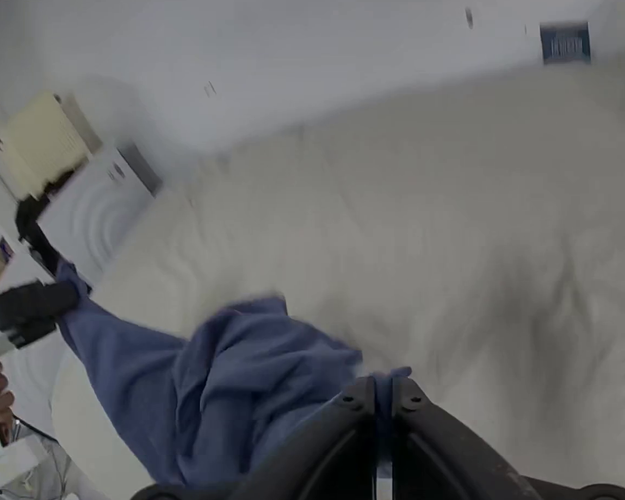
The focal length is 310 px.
Say the depth of point column 303, row 85.
Answer:
101 cm
Find which of point column 570, row 451 and point column 333, row 444 lies farther from the camera.
Answer:
point column 570, row 451
What's the additional depth of point column 519, row 240 compared with point column 564, row 434?
Answer:
15 cm
Could you figure out which of point column 455, row 192 and point column 242, row 143 is farther away?
Answer:
point column 242, row 143
